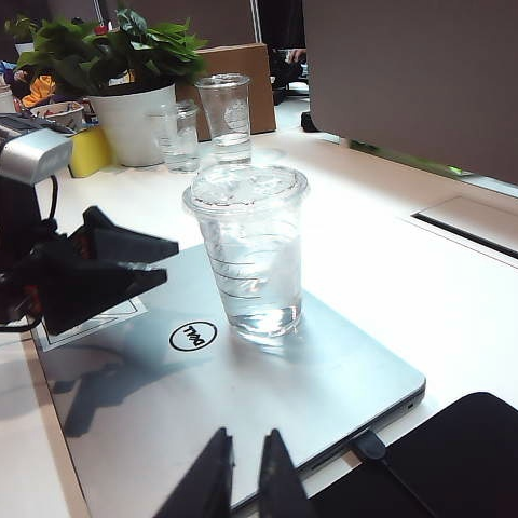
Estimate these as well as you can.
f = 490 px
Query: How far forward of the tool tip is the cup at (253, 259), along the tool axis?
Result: 9.7 in.
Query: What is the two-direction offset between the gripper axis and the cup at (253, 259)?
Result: 1.1 in left; 4.3 in down.
